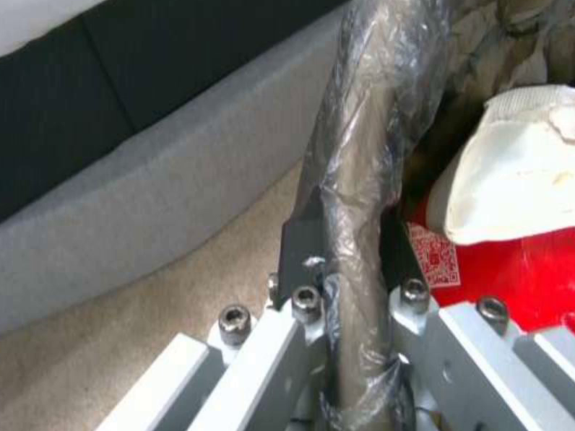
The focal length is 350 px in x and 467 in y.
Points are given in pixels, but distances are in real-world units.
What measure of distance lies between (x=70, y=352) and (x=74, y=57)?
0.293 meters

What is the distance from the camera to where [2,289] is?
43.1cm

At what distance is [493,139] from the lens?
180mm

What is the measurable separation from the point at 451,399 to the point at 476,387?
0.035 feet

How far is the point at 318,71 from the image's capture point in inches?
20.92

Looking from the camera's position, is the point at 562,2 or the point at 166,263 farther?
the point at 166,263

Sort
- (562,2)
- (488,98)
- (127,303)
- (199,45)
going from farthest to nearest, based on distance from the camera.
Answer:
(127,303) → (199,45) → (488,98) → (562,2)

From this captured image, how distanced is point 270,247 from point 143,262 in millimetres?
185

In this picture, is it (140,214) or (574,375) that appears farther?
(140,214)

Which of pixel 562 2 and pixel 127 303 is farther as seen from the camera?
pixel 127 303

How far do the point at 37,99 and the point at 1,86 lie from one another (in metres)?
0.028

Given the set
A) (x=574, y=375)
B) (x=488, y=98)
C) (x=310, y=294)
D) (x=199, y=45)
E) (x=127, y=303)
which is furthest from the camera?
(x=127, y=303)

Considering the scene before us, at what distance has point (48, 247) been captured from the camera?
0.429m

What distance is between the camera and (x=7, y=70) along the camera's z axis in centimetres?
31.7

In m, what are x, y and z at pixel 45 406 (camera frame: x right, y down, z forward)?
(-0.302, 0.178, 0.436)

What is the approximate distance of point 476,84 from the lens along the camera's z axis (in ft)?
0.601

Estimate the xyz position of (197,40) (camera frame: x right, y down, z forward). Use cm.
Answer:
(-10.4, -15.3, 40.5)

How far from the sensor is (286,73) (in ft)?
1.624

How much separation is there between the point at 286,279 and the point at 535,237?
15.5 centimetres

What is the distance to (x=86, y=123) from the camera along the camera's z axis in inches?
15.12

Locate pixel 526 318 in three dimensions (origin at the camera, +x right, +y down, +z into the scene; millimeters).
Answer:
(126, 41, 183)

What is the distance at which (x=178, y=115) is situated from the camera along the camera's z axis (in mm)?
442

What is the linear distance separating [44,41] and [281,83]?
0.920ft
